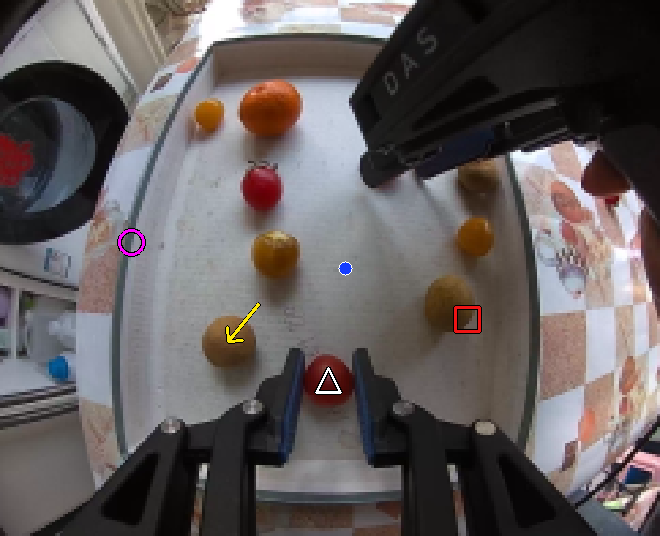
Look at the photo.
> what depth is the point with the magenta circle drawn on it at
109 millimetres
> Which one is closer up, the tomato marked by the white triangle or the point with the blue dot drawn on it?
the tomato marked by the white triangle
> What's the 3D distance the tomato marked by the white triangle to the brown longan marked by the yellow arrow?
46 millimetres
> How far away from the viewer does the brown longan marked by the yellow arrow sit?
106 millimetres
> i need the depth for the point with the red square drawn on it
113 millimetres
